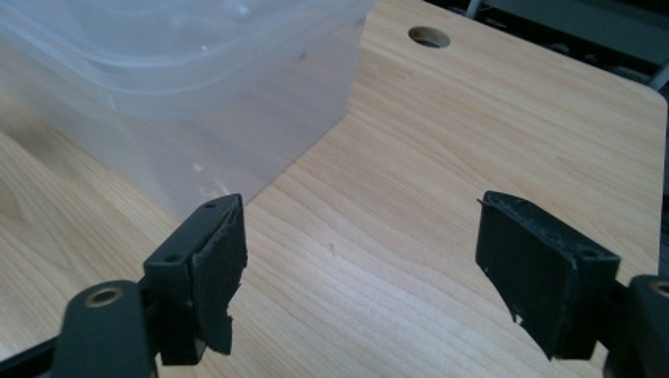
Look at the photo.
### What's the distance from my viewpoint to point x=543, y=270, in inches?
2.8 inches.

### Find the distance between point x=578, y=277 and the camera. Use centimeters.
6.4 centimeters.

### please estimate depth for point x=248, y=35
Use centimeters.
15.4 centimeters.

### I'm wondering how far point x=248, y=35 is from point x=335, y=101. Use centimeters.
11.4 centimeters.

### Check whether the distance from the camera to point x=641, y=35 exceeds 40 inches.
Yes.

